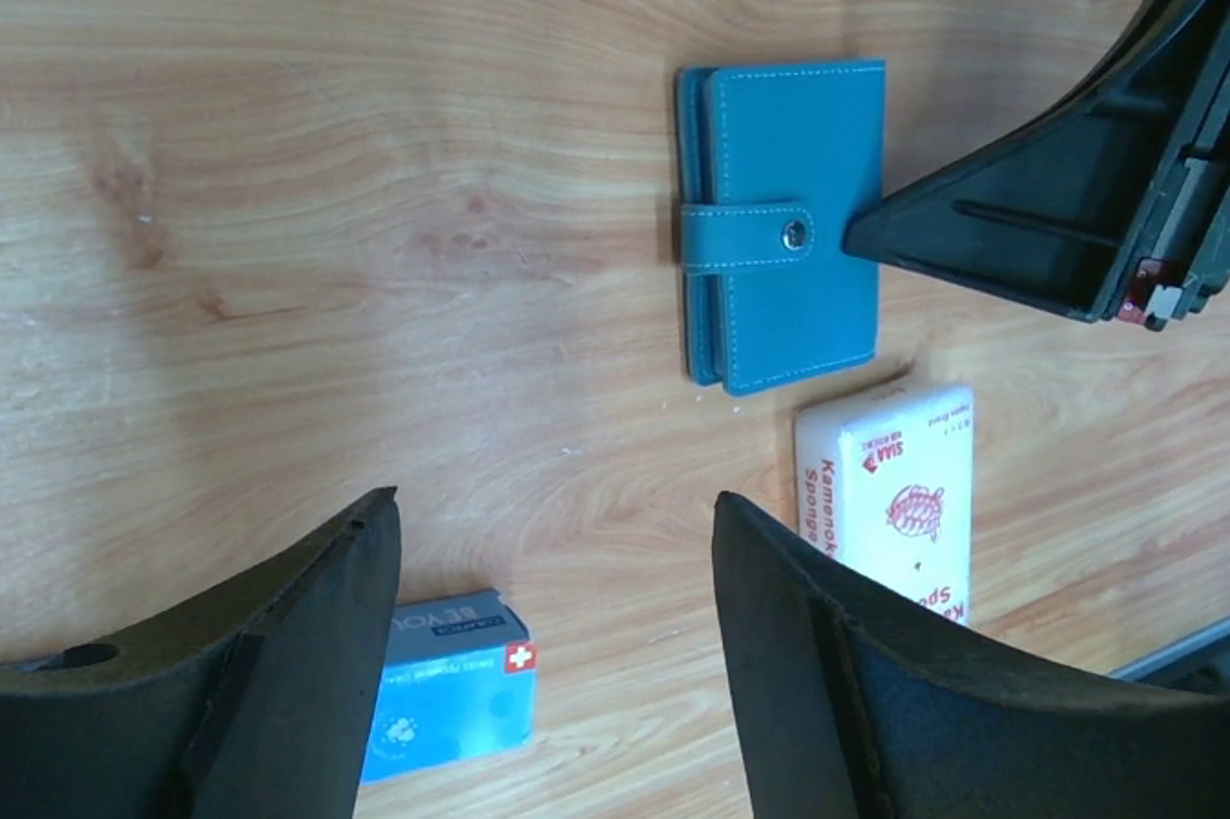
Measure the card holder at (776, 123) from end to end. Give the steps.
Physical size ≈ 10.3 cm
Opposite edges: (780, 65), (784, 383)
Size in pixels = sqrt((784 - 780)^2 + (383 - 65)^2) = 318 px
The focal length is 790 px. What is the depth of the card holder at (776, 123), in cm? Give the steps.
Distance from the camera = focal length * physical size / size in pixels = 790 * 10.3 / 318 = 25.6 cm
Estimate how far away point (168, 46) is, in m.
0.190
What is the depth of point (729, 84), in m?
0.240
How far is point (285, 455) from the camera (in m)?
0.223
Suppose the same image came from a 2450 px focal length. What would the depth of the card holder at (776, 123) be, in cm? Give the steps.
Distance from the camera = focal length * physical size / size in pixels = 2450 * 10.3 / 318 = 79.4 cm
